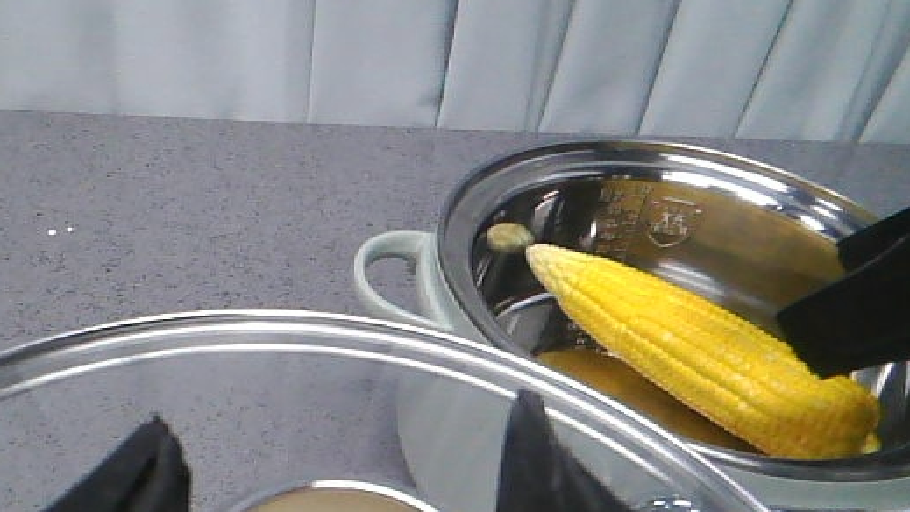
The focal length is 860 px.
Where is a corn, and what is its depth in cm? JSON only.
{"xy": [696, 349], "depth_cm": 40.4}
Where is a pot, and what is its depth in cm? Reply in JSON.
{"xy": [742, 232], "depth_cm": 46.1}
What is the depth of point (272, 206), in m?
0.646
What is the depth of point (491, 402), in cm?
21.2
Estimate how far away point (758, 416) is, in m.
0.388
